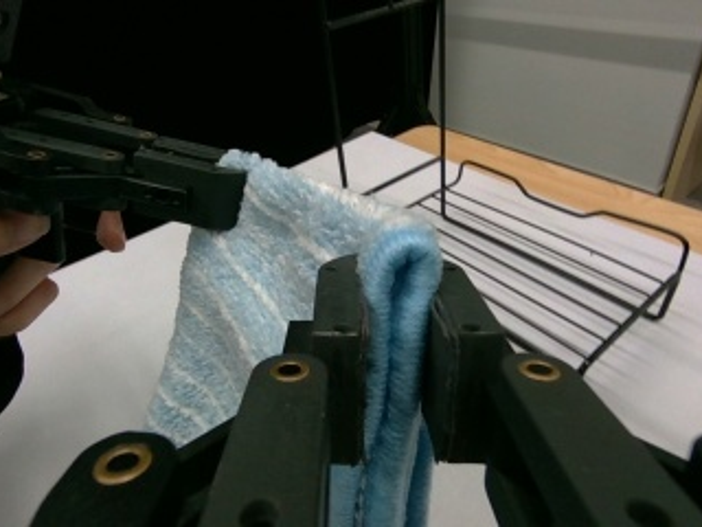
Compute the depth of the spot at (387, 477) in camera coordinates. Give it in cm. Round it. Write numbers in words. Eight centimetres.
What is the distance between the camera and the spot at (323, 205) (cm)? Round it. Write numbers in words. Fourteen centimetres.
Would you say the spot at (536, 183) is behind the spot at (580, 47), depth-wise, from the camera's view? No.
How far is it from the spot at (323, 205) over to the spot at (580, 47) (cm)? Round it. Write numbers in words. One hundred fifty centimetres.
